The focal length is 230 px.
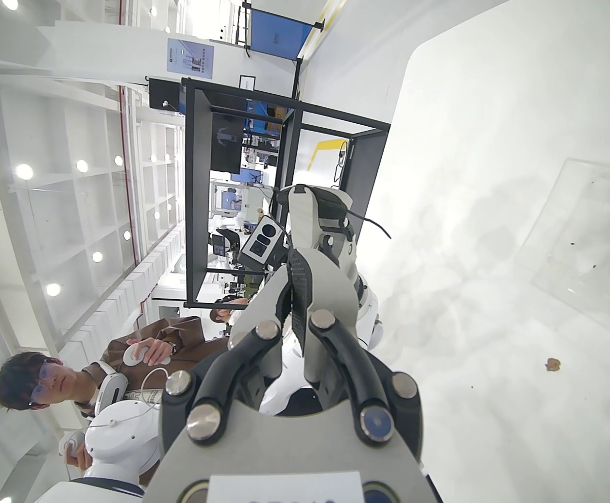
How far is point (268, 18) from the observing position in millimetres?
2352

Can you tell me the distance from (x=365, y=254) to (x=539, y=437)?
0.39 m

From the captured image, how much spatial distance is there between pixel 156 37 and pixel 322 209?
4010 millimetres

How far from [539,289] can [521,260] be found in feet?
0.11

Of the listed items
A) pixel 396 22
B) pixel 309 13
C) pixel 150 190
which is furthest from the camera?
pixel 150 190

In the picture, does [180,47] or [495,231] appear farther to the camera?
[180,47]

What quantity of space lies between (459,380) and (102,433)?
62.6cm

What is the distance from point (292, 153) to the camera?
773 mm

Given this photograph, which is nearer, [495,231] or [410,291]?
[495,231]

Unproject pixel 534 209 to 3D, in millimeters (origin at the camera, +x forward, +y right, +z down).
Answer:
(221, 226, -41)

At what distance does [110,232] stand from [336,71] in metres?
4.29

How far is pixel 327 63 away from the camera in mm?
2591

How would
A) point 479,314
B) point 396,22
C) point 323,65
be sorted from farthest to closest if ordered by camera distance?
1. point 323,65
2. point 396,22
3. point 479,314

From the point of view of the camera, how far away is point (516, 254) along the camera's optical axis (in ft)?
0.78

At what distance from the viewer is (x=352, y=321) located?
9.0 cm

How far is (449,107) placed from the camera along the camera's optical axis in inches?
12.89

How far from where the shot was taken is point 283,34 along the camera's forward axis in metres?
2.56

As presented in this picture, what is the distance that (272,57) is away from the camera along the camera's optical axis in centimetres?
298.9

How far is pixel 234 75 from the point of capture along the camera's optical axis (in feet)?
9.84

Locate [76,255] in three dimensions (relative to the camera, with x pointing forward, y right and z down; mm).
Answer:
(3243, -3358, 74)

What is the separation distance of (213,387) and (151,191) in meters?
5.64

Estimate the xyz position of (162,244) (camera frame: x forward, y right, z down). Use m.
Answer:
(4.942, -3.076, -0.108)

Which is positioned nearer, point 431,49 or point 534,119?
point 534,119
